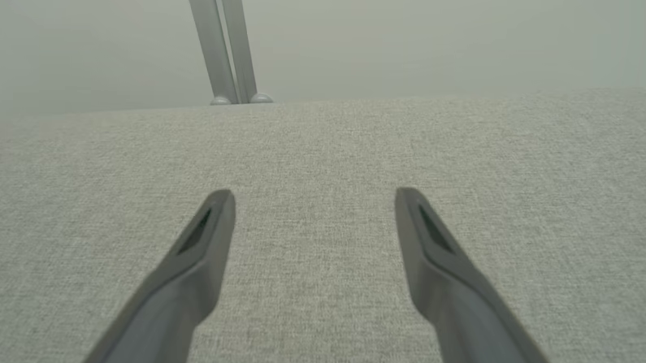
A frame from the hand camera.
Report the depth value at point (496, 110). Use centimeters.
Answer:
32.2 centimetres.
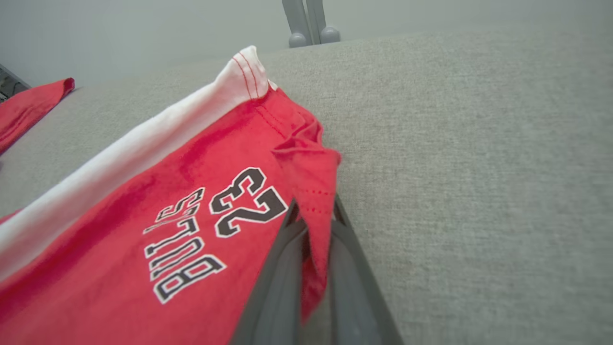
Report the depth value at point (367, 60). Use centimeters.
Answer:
18.9 centimetres.
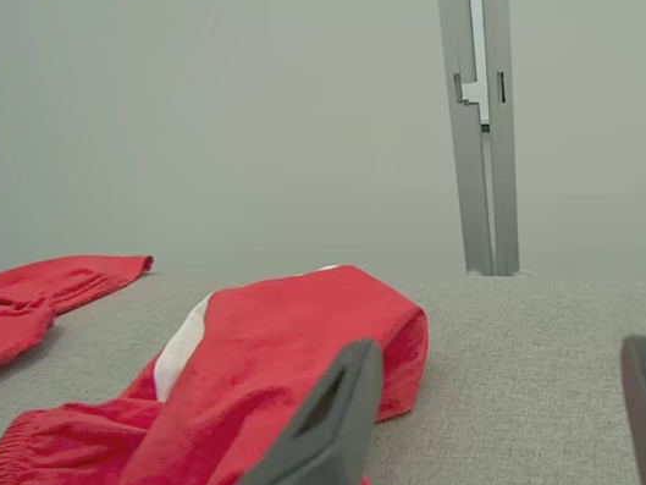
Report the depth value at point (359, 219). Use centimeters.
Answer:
87.2 centimetres.
